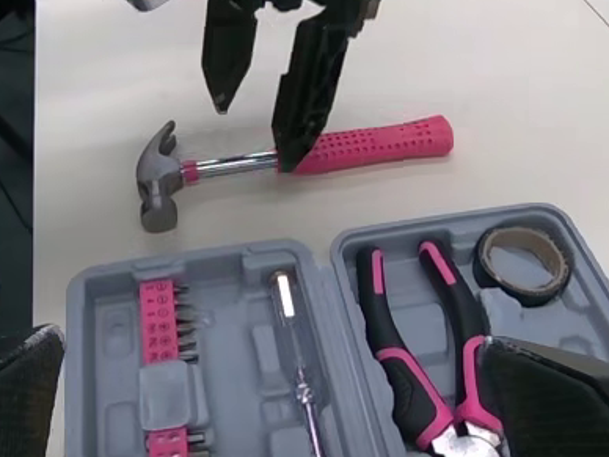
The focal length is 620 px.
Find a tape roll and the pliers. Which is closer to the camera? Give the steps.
Tape roll: pixel (553, 255), depth ≈ 29.0 cm
Pliers: pixel (463, 437), depth ≈ 24.0 cm
Compare the depths: 24.0 < 29.0
Closer: pliers
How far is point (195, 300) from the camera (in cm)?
29.9
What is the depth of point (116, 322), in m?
0.297
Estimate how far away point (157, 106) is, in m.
0.391
